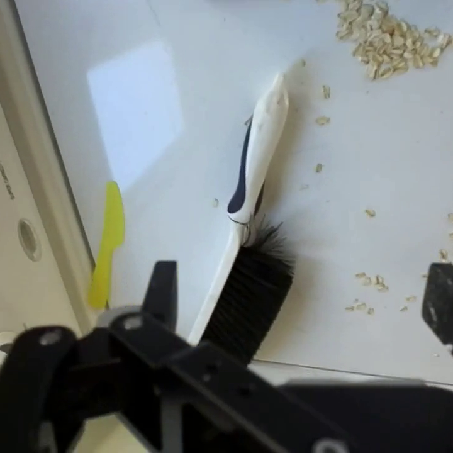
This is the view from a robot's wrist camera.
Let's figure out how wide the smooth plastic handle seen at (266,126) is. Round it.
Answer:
2 cm
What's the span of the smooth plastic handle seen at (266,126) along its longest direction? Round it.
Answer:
12 cm
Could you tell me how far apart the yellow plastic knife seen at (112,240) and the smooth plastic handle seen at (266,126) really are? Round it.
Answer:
21 cm
